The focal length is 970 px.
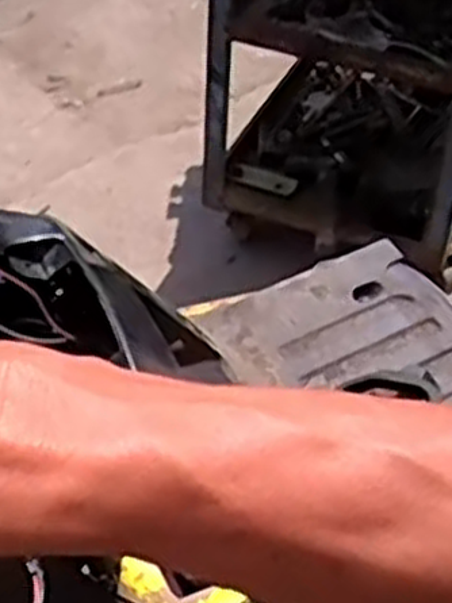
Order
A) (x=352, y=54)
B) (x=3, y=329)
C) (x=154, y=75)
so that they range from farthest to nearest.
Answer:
(x=154, y=75) → (x=352, y=54) → (x=3, y=329)

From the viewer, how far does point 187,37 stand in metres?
1.880

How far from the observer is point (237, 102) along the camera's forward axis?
1.810m

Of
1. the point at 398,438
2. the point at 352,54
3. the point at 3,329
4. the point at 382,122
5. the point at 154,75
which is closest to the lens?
the point at 398,438

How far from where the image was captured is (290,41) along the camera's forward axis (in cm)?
128.6

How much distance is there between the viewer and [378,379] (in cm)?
63.0

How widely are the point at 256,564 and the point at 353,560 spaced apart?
0.027m

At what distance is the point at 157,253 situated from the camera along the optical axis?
5.145 ft

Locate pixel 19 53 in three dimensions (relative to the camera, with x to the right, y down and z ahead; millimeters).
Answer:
(-397, -478, 1848)

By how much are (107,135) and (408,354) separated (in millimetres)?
1165

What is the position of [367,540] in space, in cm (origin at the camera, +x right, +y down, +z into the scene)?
(3.9, 6.6, 27.0)

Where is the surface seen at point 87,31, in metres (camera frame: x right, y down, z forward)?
(-0.276, -0.537, 1.906)

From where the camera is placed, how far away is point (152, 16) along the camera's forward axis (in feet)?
6.386

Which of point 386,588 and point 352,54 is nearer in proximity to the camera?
point 386,588

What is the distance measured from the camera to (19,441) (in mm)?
252

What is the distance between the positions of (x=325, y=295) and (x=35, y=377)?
44.7cm

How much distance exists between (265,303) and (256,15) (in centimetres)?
72.7

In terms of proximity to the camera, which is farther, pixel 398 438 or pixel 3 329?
pixel 3 329

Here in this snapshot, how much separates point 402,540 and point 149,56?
168.6 centimetres

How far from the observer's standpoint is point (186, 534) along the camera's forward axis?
0.260m

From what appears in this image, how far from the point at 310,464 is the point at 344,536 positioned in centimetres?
2.1

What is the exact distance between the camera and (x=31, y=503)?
0.812ft

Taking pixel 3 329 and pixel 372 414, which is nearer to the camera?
pixel 372 414
